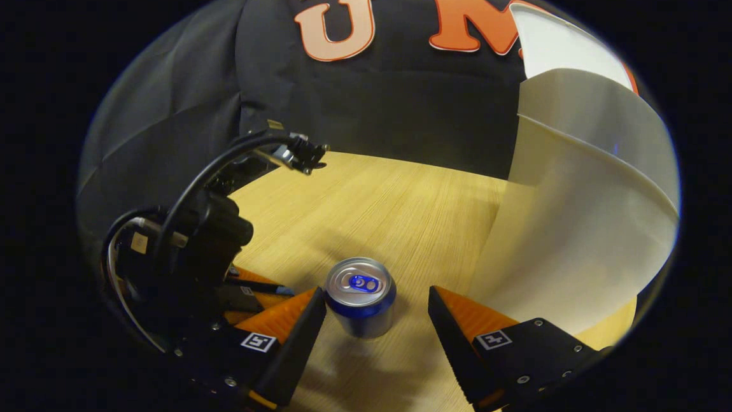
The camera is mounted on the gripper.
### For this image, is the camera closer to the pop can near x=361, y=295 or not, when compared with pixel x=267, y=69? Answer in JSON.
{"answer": true}

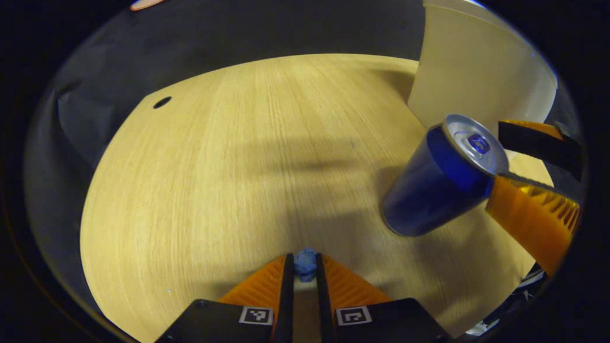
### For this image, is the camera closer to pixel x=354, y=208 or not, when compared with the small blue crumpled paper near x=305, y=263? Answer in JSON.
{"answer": false}

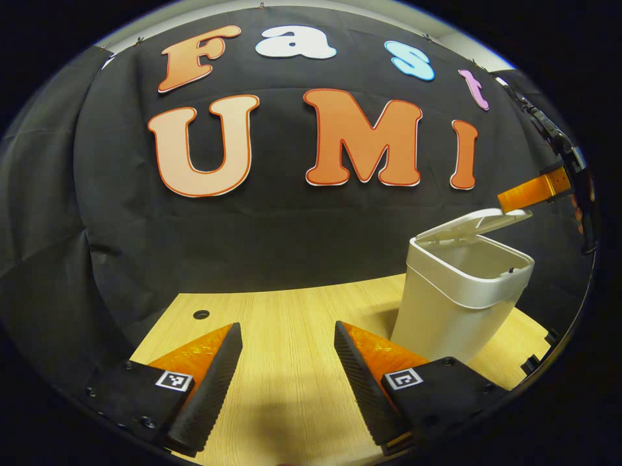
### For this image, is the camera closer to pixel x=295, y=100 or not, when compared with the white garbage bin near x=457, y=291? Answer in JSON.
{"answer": false}

